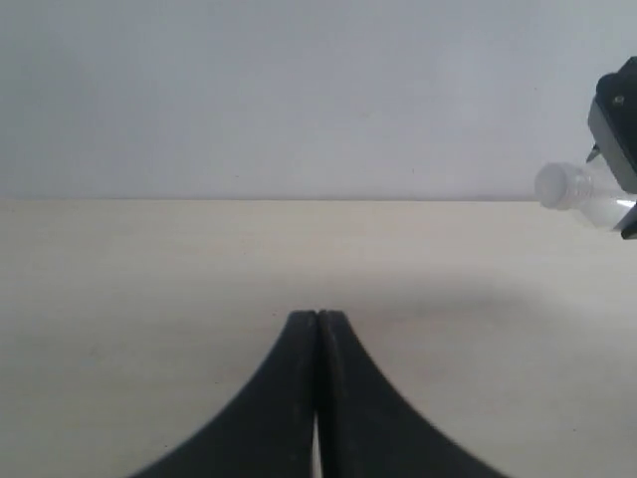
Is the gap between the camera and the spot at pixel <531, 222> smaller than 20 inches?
No
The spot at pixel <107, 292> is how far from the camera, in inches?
19.2 inches
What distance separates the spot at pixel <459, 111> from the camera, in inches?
25.9 inches
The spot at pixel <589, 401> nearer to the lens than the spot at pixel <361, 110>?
Yes
